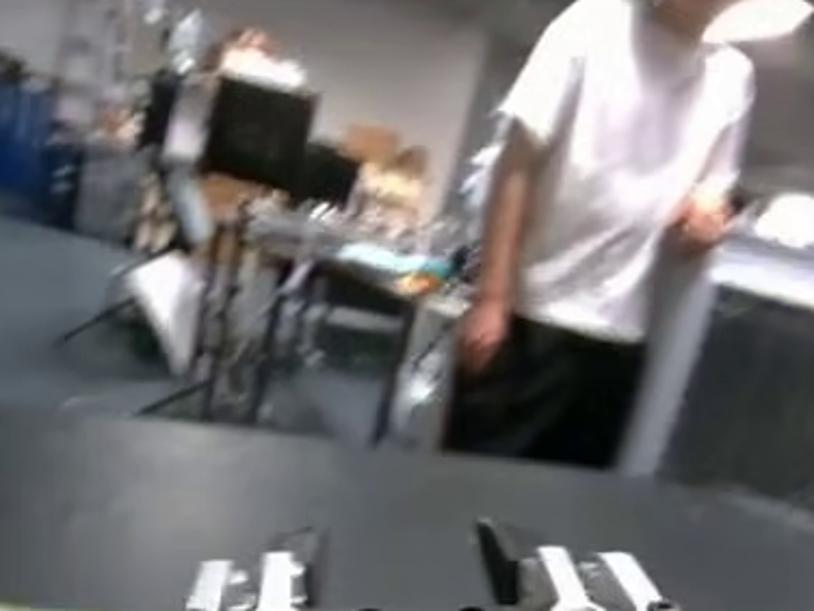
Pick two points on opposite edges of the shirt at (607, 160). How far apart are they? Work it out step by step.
Real size ≈ 53.7 cm
Endpoints: (520, 313), (679, 37)
Size in the image = √((679 - 520)² + (313 - 37)²) = 319 px
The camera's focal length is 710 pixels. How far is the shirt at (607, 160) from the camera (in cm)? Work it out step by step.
Depth = focal length × real size / size in the image = 710 × 53.7 / 319 = 119.5 cm
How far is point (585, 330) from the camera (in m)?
1.303
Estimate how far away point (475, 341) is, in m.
1.280
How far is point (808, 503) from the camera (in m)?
1.416
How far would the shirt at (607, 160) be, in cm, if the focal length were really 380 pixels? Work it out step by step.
Depth = focal length × real size / size in the image = 380 × 53.7 / 319 = 64.0 cm
